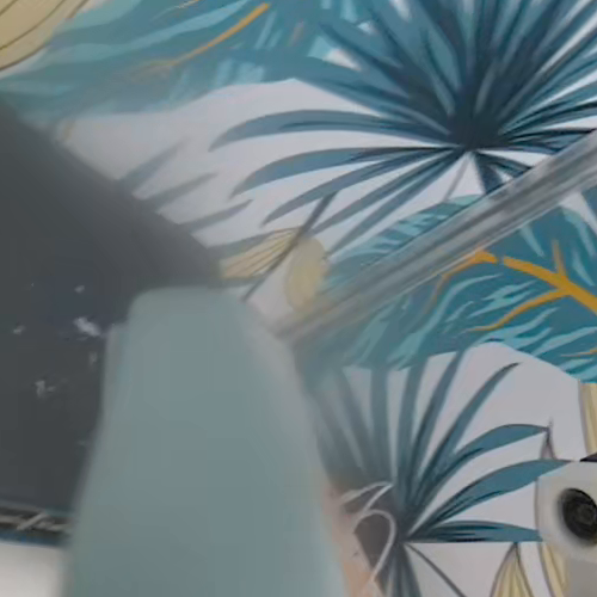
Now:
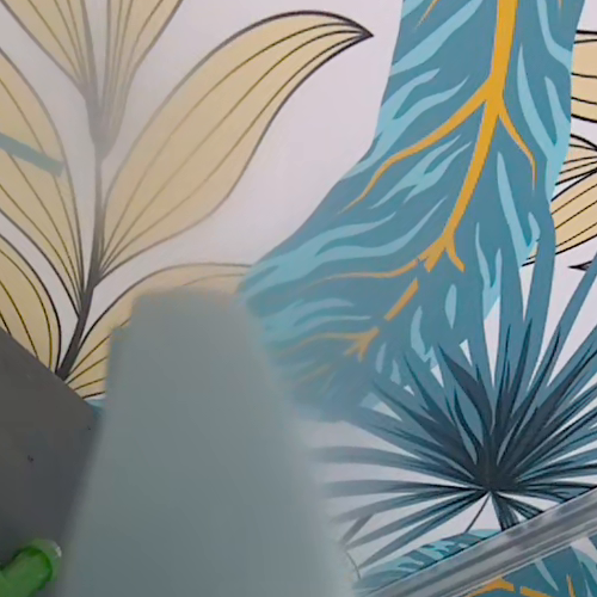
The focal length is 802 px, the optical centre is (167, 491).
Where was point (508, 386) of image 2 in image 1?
[486, 10]
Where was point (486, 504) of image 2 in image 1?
[466, 165]
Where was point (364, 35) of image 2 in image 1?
out of view
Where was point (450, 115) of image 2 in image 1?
out of view
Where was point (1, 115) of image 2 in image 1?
out of view
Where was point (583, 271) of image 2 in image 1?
out of view
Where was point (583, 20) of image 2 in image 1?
out of view
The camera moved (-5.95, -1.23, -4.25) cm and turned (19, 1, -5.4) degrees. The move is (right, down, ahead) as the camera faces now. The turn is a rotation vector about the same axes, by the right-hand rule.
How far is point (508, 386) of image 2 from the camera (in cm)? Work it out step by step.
In image 1: (486, 10)
Lens distortion: small, but non-square pixels can throw off triangulation
Estimated depth ≈ 75.4 cm
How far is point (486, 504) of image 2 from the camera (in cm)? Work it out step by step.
In image 1: (466, 165)
Lens distortion: small, but non-square pixels can throw off triangulation
Estimated depth ≈ 90.2 cm
